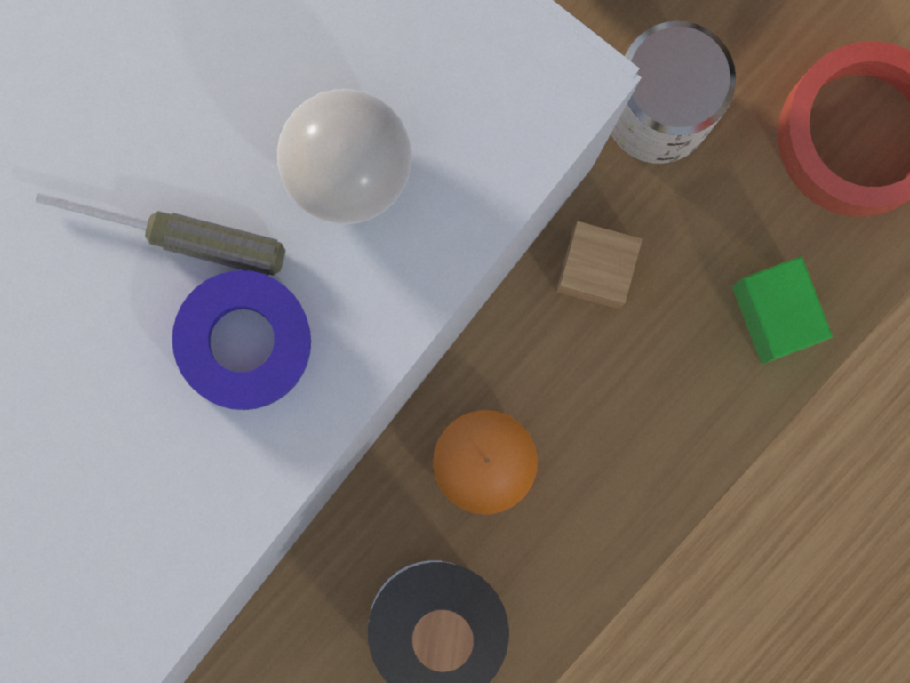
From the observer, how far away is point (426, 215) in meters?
1.322

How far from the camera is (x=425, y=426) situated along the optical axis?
163.6 cm

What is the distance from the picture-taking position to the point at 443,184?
52.09 inches

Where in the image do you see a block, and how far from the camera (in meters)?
(599, 265), 1.605 meters

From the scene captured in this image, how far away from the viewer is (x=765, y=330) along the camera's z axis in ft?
5.215

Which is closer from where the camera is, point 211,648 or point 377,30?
point 377,30

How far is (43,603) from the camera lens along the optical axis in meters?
1.303

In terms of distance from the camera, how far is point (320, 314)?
1.317 m

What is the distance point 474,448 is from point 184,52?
0.357 meters

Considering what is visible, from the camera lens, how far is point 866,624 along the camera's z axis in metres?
2.503

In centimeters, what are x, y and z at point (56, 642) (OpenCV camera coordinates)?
(-19.3, 14.6, 130.2)

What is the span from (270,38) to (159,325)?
0.497ft

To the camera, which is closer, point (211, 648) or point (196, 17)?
point (196, 17)

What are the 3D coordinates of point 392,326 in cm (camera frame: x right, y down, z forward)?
(-3.1, -0.7, 131.7)

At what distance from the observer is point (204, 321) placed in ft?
4.252

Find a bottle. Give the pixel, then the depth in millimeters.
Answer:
(437, 626), 1327 millimeters

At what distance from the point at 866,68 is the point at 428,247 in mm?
429

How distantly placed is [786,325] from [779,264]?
1.44 inches
